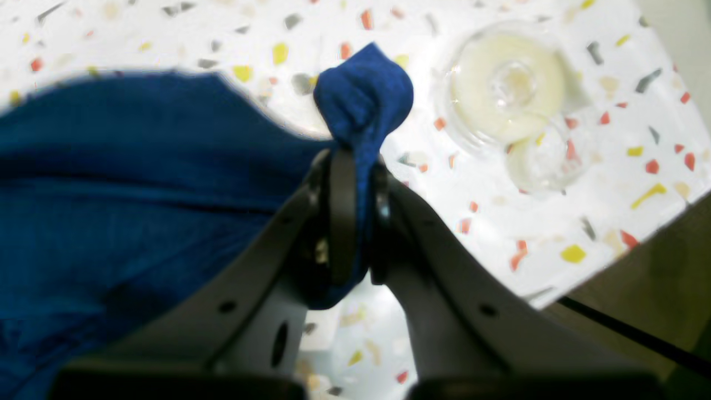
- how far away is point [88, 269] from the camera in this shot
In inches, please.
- 6 in
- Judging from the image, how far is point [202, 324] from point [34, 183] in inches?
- 7 in
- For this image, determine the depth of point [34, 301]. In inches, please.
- 6 in
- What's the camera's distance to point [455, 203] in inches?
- 7 in
